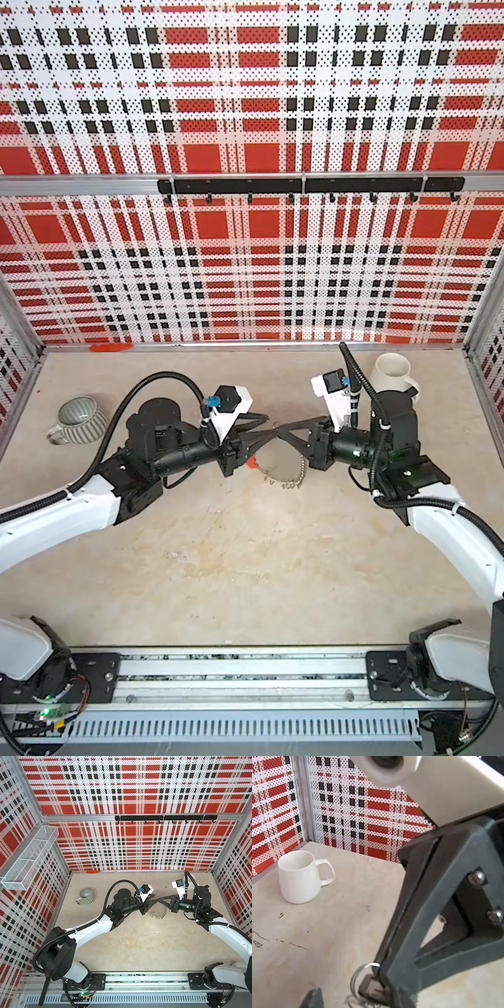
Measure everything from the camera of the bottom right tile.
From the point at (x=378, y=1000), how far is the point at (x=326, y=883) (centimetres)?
46 centimetres
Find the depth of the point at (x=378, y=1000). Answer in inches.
4 inches
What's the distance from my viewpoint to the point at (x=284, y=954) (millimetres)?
400 millimetres
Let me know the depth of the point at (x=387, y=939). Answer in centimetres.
11 centimetres
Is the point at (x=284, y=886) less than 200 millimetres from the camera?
no
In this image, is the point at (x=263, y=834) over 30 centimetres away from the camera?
yes
